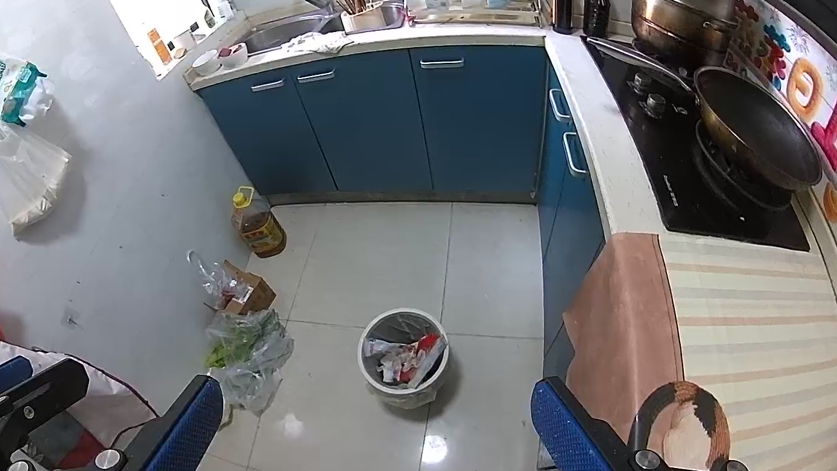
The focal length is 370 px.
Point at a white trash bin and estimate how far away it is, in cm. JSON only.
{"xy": [403, 324], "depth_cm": 108.6}
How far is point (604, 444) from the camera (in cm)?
7.3
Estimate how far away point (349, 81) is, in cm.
110.8
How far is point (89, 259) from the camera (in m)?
0.843
